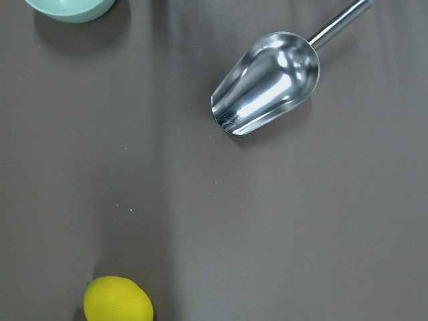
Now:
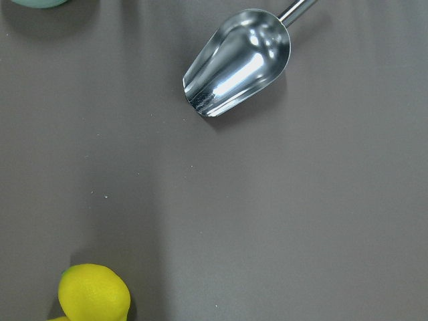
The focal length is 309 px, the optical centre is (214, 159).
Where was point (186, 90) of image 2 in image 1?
[213, 109]
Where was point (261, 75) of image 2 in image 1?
[288, 96]
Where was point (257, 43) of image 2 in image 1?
[285, 65]
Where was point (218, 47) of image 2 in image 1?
[246, 68]
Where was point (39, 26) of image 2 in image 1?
[71, 40]
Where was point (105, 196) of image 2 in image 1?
[130, 210]
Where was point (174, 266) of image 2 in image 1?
[195, 281]
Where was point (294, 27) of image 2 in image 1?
[322, 49]
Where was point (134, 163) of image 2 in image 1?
[159, 178]
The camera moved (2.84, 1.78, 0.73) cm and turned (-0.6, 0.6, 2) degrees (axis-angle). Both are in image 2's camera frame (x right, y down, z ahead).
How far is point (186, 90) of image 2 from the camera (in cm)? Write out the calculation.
Match in image 1: (213, 109)
Lens distortion: small
Corrected for the turn = (213, 109) rotated by (0.6, -0.6, -2) degrees = (208, 106)
Parallax in x = 208 − 186 = 22 px
Pixels from centre = 208 − 214 = -6 px
Depth = (focal length × move right − pixels from centre × move ahead) / parallax = (309 × 2.84 − (-6) × 0.73) / 22 = (877.56 − (-4.38)) / 22 = 881.94 / 22 = 40.1 cm
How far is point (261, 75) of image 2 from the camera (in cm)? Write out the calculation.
Match in image 1: (288, 96)
Lens distortion: small
Corrected for the turn = (288, 96) rotated by (0.6, -0.6, -2) degrees = (282, 90)
Parallax in x = 282 − 261 = 21 px
Pixels from centre = 282 − 214 = 68 px
Depth = (focal length × move right − pixels from centre × move ahead) / parallax = (309 × 2.84 − 68 × 0.73) / 21 = (877.56 − 49.64) / 21 = 827.92 / 21 = 39.4 cm
